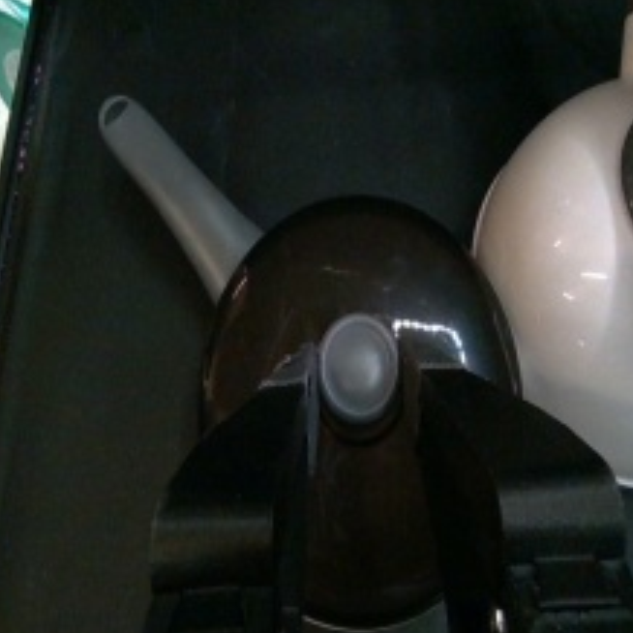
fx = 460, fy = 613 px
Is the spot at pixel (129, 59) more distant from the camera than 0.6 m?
no

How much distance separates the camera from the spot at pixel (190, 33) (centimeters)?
That's 28.6 cm.

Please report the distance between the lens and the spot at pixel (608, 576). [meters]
About 0.068 m from the camera.

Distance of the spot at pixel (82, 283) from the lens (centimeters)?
Depth: 23.3 cm.

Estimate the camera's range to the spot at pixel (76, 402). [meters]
Roughly 0.213 m.

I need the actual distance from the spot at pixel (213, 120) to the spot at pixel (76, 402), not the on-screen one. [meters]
Just about 0.133 m.

